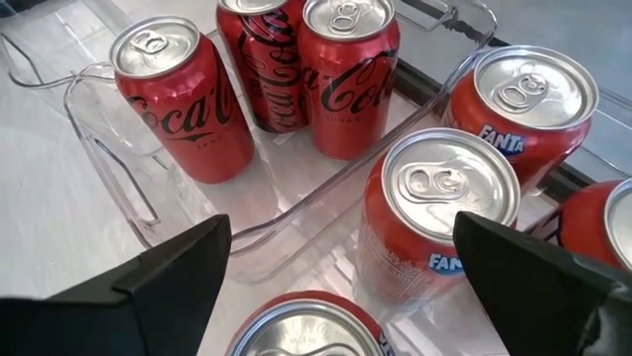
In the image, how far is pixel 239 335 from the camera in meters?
0.123

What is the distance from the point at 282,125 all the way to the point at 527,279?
0.788 feet

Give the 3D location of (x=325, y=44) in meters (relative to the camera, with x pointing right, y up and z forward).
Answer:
(0.007, 0.078, 0.189)

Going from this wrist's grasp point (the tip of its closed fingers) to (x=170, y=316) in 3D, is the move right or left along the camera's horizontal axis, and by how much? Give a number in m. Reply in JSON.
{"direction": "left", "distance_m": 0.042}

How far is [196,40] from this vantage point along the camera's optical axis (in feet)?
0.631

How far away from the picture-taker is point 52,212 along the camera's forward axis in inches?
11.43

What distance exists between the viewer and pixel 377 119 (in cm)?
24.3

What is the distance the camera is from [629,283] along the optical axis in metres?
0.063

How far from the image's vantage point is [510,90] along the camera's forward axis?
158 millimetres

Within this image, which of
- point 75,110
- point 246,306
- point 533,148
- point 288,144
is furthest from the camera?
point 75,110

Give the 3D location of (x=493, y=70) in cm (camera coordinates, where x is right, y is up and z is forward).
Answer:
(9.2, 5.4, 16.4)

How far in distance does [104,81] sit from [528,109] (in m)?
0.424

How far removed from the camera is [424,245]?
133 millimetres

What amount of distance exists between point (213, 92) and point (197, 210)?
0.117 meters

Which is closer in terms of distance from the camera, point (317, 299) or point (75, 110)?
point (317, 299)

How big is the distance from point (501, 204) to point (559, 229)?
34 millimetres

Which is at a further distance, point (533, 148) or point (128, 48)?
point (128, 48)

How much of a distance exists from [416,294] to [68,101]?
0.414 m

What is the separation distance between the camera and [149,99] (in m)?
0.190

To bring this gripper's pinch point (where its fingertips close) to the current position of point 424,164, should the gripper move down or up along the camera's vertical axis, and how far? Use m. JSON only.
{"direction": "up", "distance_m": 0.024}

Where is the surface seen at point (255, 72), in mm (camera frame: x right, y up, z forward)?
(-43, 76, 236)

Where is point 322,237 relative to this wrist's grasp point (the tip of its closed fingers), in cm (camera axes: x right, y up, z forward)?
(-0.4, -3.1, 14.8)

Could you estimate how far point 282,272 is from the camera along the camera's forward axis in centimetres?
24.6

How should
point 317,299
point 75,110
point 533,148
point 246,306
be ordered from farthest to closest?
point 75,110 → point 246,306 → point 533,148 → point 317,299

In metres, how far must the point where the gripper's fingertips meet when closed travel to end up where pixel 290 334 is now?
0.044

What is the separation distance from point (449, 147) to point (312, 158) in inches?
6.23

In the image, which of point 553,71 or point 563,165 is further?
point 563,165
